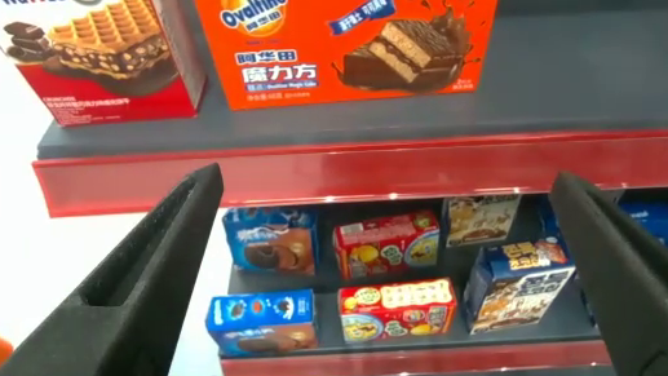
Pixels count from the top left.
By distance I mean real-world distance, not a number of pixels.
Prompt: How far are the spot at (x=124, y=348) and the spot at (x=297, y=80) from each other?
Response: Roughly 22.0cm

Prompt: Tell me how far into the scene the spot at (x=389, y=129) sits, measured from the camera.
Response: Roughly 27.0cm

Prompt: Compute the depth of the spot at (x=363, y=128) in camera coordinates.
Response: Roughly 27.0cm

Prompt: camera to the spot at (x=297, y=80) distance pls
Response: Roughly 27.3cm

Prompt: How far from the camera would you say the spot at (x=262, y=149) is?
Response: Roughly 26.8cm

